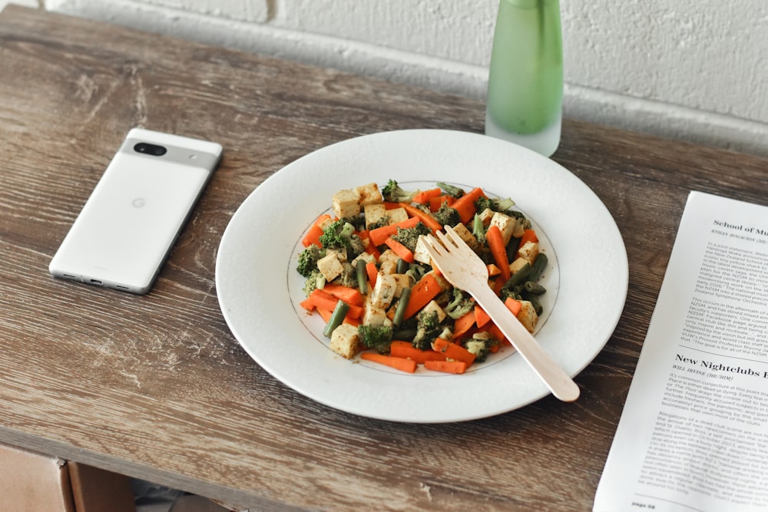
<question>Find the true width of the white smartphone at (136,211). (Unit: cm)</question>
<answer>Roughly 7.3 cm.</answer>
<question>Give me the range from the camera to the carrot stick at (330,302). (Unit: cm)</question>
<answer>About 83.6 cm.</answer>
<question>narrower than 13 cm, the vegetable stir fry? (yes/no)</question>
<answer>no</answer>
